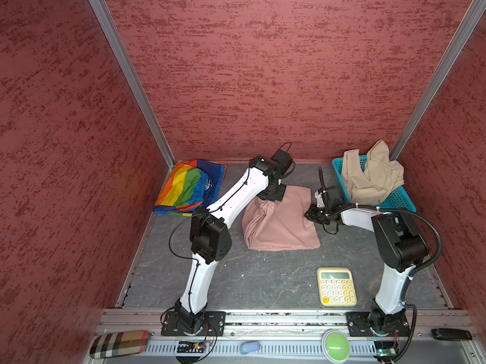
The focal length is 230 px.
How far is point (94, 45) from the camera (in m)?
0.734
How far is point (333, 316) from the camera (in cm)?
78.5
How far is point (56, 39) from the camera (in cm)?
60.0
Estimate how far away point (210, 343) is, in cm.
70.4
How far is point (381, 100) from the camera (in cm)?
100.7
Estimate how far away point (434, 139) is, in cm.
95.2
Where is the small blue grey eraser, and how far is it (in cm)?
(248, 346), 70.7 cm
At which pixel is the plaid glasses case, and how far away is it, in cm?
(124, 342), 68.5 cm
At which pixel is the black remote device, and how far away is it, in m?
(438, 333), 0.718 m
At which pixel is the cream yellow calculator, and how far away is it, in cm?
(336, 285), 81.6 cm
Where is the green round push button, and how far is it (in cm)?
(335, 346), 70.4 cm
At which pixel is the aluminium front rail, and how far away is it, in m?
(257, 341), 0.724 m
